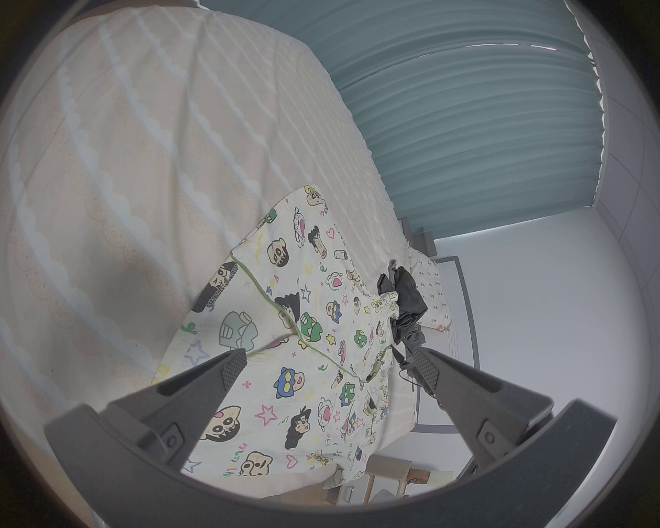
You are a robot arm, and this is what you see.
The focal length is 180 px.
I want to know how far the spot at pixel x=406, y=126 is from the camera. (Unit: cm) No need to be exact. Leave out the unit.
102
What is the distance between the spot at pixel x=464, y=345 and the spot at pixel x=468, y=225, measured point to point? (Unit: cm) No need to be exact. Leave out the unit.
123
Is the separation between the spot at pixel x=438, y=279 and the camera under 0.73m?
No
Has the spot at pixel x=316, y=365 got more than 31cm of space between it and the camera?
No
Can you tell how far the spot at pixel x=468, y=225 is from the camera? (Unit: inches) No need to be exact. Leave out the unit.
61
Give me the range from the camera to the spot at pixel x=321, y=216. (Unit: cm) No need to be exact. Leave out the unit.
34
